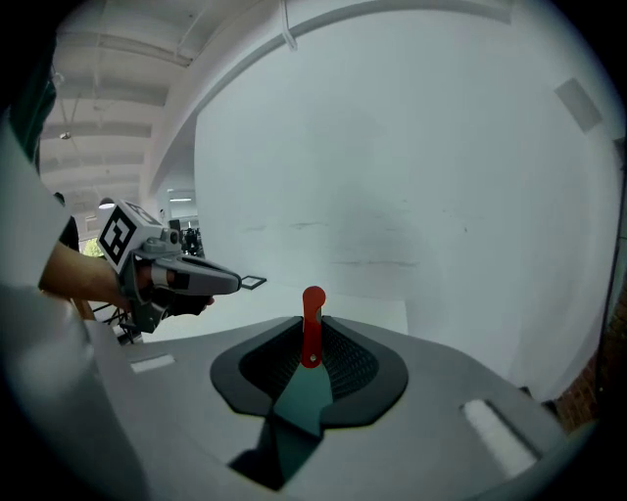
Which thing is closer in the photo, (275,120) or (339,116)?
(339,116)

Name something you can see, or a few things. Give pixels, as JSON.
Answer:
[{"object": "green box", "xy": [299, 406]}]

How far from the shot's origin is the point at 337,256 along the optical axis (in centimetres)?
54.4

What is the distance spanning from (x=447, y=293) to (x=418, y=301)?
0.104 m

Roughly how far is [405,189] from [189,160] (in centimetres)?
488.8

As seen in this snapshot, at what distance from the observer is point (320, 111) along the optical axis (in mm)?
438

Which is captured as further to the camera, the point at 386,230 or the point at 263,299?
the point at 263,299

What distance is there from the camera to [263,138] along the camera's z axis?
0.569m

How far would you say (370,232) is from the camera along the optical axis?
473 mm

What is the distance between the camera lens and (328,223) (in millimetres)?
530

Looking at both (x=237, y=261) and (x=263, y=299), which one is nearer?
(x=263, y=299)

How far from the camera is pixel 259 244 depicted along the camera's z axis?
2.326ft

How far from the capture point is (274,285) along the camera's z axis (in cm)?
69.5

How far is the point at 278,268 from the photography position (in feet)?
2.247

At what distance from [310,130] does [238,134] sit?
1.477 ft

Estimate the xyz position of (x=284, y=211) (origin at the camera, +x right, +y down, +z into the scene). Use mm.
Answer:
(-127, -146, 602)

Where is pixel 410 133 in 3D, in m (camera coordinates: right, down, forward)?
(0.298, -0.352, 0.343)

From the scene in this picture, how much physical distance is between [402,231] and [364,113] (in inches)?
16.48
